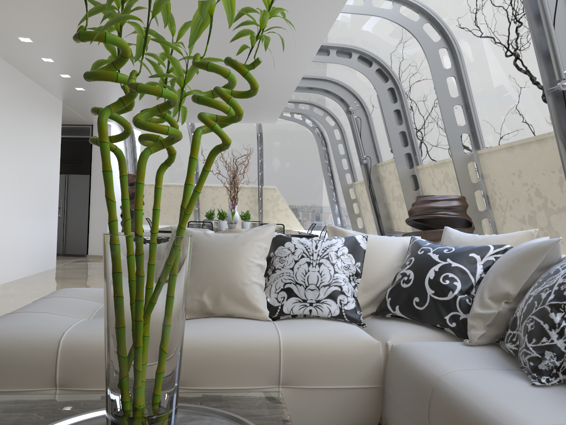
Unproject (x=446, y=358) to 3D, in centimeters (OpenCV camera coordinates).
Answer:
(62, 55, 185)

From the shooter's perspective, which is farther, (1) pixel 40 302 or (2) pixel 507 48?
(2) pixel 507 48

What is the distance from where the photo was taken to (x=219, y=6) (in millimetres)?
4483

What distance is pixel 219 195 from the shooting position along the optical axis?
11638mm

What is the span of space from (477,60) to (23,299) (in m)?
5.34

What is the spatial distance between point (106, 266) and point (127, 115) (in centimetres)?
919

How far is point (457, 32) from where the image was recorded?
478 cm

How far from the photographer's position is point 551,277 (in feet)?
5.73

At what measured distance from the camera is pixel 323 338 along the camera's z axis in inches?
85.8

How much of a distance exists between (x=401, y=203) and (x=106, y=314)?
663cm

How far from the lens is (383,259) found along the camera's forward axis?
8.94 feet

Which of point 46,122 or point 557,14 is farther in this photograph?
point 46,122

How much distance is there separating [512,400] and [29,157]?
7425 mm

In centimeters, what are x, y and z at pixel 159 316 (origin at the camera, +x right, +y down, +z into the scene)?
(-27, 23, 106)

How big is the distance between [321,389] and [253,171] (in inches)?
375

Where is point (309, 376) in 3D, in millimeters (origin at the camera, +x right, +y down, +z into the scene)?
(116, 707, 2114)

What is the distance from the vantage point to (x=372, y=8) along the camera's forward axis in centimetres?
485

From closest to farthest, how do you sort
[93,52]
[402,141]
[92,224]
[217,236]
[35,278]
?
[217,236] < [93,52] < [402,141] < [35,278] < [92,224]

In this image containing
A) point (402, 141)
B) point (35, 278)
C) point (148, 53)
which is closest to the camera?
point (148, 53)

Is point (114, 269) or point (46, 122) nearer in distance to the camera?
point (114, 269)

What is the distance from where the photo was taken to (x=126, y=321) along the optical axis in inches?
41.2

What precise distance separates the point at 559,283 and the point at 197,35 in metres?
1.42

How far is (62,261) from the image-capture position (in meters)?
9.66
